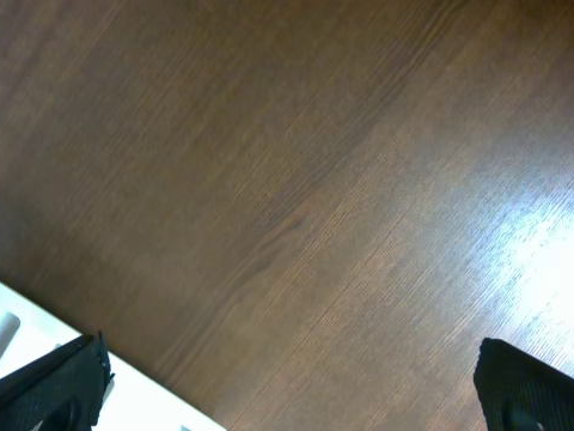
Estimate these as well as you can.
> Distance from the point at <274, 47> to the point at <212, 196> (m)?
Straight line: 0.159 m.
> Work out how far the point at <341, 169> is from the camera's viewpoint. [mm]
The depth is 378 mm.
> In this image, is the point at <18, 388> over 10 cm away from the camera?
no
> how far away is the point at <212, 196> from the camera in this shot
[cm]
The depth is 38.4 cm.
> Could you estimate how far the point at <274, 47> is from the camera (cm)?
Roughly 37.9 cm.
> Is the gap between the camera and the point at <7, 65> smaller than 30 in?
yes
